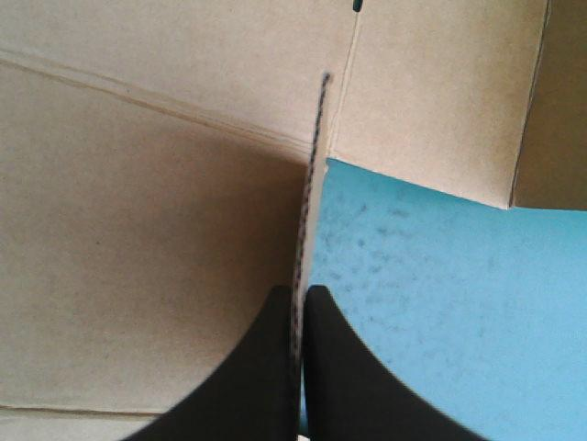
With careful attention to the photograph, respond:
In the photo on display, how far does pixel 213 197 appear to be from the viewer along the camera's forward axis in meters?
0.165

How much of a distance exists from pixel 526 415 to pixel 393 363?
9.8cm

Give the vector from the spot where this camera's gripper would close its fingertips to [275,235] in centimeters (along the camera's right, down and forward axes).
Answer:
(-0.8, -1.8, 5.4)

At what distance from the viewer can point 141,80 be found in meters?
0.153

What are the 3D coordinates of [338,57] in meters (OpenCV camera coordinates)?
(0.019, -0.058, 0.185)

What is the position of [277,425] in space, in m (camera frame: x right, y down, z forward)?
(-0.002, 0.031, 0.062)

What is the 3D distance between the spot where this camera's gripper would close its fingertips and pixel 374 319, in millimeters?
87

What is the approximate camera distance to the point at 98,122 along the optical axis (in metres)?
0.148

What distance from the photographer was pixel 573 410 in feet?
0.854

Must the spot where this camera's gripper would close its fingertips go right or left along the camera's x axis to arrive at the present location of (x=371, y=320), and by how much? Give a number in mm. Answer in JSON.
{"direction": "right", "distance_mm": 33}

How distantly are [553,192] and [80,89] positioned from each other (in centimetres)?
20.3

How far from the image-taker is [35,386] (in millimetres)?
144

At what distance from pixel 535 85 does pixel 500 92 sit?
0.023 meters

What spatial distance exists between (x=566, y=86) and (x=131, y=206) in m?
0.205

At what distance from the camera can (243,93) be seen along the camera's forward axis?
0.553 ft

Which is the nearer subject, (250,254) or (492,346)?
(250,254)

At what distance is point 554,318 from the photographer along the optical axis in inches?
9.85

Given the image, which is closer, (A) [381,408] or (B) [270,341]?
(A) [381,408]

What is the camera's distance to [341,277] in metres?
0.191

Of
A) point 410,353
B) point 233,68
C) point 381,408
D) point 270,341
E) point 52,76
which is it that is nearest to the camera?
point 381,408

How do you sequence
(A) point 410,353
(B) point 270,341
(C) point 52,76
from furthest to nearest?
(A) point 410,353, (C) point 52,76, (B) point 270,341

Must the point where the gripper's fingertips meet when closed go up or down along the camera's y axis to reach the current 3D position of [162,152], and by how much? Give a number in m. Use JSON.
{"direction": "up", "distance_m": 0.048}

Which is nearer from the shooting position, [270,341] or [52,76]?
[270,341]

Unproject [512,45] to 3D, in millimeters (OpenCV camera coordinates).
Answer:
(109, -76, 227)

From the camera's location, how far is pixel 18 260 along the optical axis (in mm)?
140

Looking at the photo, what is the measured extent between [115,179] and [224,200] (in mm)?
38
